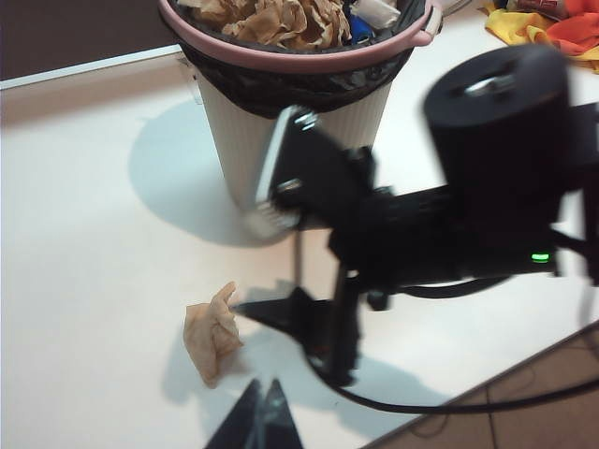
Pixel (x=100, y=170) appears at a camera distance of 59.9 cm.
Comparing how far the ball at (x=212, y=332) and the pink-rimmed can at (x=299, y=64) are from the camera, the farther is the ball.
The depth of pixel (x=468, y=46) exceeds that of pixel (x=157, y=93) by 11.8 cm.
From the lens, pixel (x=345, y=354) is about 24.1 cm away.
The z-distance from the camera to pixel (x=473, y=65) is 19.9 cm.
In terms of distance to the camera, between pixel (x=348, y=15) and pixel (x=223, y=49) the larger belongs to pixel (x=348, y=15).
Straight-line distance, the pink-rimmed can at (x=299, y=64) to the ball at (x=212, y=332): 26.1 cm.
